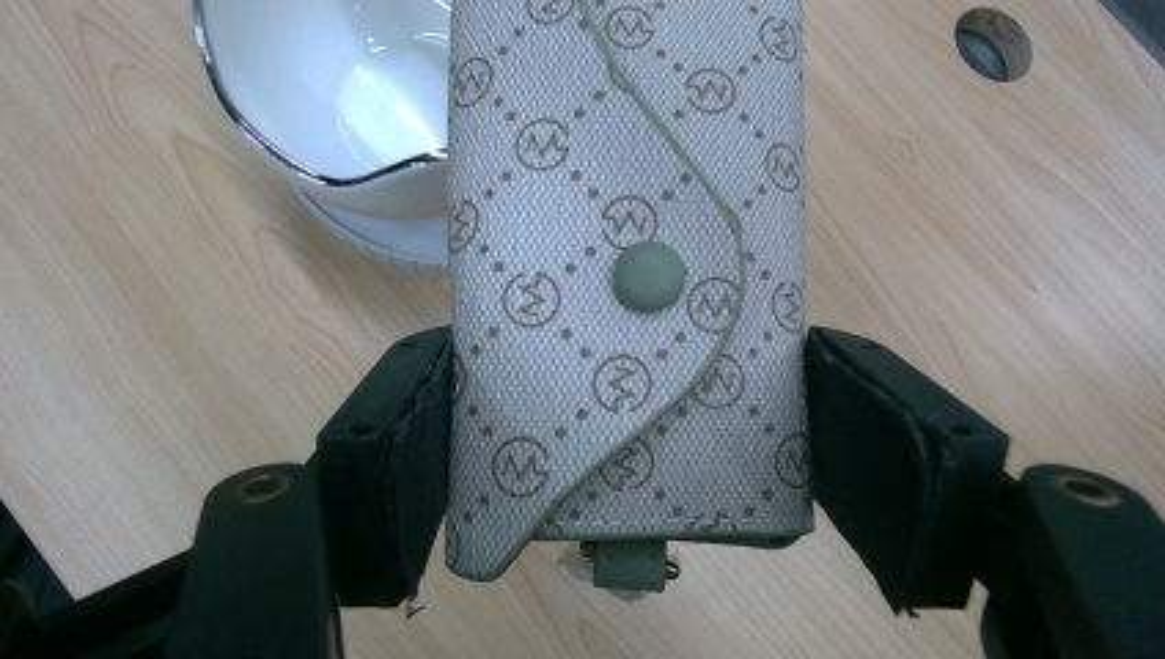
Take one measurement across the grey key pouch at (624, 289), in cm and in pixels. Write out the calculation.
True size ≈ 4.8 cm
Opposite edges: (454, 289), (803, 289)
Size in the image = 803 - 454 = 349 px
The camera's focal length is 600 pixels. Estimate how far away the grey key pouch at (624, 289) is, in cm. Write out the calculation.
Depth = focal length × true size / size in the image = 600 × 4.8 / 349 = 8.3 cm
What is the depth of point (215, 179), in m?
0.258
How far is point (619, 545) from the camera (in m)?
0.083
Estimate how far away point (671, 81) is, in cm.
8.2
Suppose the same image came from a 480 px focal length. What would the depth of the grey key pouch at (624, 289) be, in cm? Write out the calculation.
Depth = focal length × true size / size in the image = 480 × 4.8 / 349 = 6.6 cm
